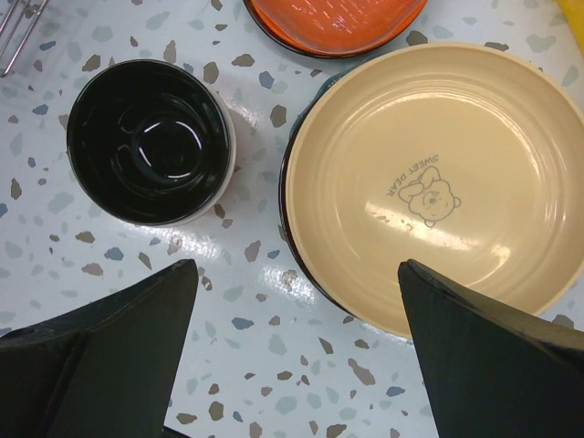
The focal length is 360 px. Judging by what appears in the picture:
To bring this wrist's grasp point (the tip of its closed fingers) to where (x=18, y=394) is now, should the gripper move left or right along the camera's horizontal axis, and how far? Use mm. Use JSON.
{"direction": "left", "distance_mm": 44}

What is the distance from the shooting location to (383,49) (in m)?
0.290

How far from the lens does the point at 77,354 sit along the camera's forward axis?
7.1 centimetres

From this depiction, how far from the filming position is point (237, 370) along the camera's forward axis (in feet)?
1.075

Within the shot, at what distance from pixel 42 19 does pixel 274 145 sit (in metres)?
0.242

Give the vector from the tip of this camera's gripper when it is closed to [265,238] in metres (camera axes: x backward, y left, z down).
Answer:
(-0.167, 0.028, -0.006)

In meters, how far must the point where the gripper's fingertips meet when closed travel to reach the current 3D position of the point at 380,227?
0.128

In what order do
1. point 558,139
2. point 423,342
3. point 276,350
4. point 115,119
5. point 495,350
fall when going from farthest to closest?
1. point 276,350
2. point 115,119
3. point 558,139
4. point 423,342
5. point 495,350

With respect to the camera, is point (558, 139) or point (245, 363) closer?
point (558, 139)

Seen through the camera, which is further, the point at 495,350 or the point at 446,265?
the point at 446,265

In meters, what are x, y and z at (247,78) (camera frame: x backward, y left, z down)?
(-0.308, 0.044, -0.126)

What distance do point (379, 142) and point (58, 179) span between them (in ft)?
0.955

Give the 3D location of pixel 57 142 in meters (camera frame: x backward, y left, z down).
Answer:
(-0.328, 0.224, -0.076)

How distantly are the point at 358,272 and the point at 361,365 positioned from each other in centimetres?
11.1

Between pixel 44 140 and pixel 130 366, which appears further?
pixel 44 140

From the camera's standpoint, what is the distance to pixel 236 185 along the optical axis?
316mm

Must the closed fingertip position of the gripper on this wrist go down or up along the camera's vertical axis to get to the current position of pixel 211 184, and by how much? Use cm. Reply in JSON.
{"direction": "up", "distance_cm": 4.7}

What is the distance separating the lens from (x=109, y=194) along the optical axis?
0.850ft

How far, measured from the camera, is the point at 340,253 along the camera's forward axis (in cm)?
25.6

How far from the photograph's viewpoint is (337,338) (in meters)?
0.317

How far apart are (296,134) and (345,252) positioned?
0.303 ft

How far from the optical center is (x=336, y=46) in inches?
10.81

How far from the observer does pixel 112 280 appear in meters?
0.333

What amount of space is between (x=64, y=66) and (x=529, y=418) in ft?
1.330

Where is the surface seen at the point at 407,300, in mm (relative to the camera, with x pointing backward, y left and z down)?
(-139, -42, 30)

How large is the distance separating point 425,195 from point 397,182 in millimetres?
22

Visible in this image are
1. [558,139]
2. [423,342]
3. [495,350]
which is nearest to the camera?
[495,350]
